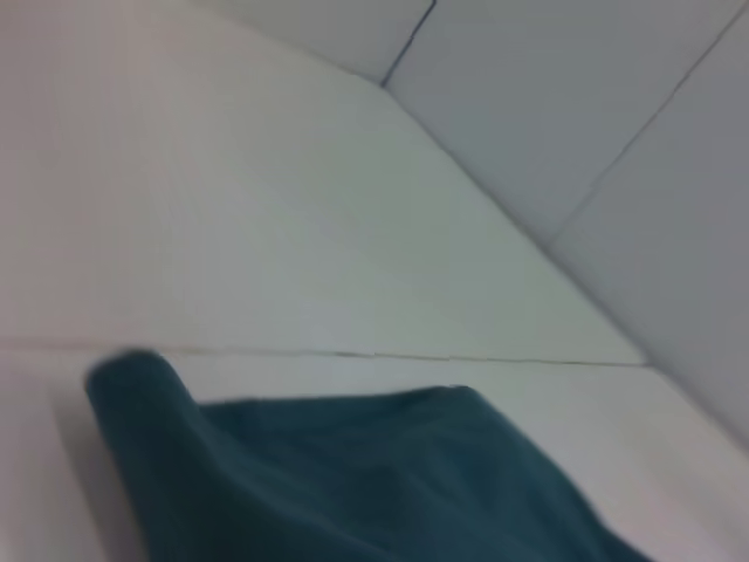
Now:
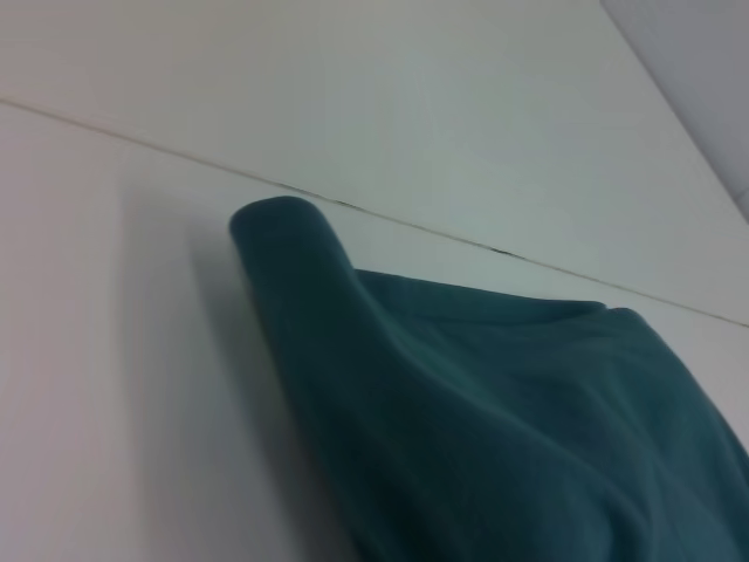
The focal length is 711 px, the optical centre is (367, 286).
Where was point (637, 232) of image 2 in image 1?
[464, 304]
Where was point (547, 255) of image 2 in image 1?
[387, 346]
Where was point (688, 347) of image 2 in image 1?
[523, 397]
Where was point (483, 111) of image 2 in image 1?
[311, 228]
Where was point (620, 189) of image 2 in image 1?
[444, 268]
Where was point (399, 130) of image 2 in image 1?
[236, 264]
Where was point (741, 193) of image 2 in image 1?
[550, 247]
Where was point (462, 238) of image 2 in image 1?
[309, 349]
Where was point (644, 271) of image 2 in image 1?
[475, 338]
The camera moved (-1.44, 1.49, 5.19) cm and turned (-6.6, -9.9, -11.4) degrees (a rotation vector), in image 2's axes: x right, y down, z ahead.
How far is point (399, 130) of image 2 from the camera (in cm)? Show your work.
Same point in image 1: (236, 264)
Lens distortion: small
Without the rotation = (236, 264) rotated by (6.6, 9.9, 11.4) degrees = (374, 169)
Parallax in y = 169 − 130 = 39 px
Pixels from centre = 169 − 286 = -117 px
Depth = (focal length × move down − pixels from centre × move ahead) ÷ parallax = (711 × 1.49 − (-117) × 5.19) ÷ 39 = (1059.39 − (-607.23)) ÷ 39 = 1666.62 ÷ 39 = 42.7 cm
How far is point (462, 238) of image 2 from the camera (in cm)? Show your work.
Same point in image 1: (309, 349)
Lens distortion: small
Without the rotation = (309, 349) rotated by (6.6, 9.9, 11.4) degrees = (428, 267)
Parallax in x = 428 − 462 = -34 px
Pixels from centre = 428 − 367 = 61 px
Depth = (focal length × move right − pixels from centre × move ahead) ÷ parallax = (711 × (-1.44) − 61 × 5.19) ÷ (-34) = (-1023.84 − 316.59) ÷ (-34) = -1340.43 ÷ (-34) = 39.4 cm
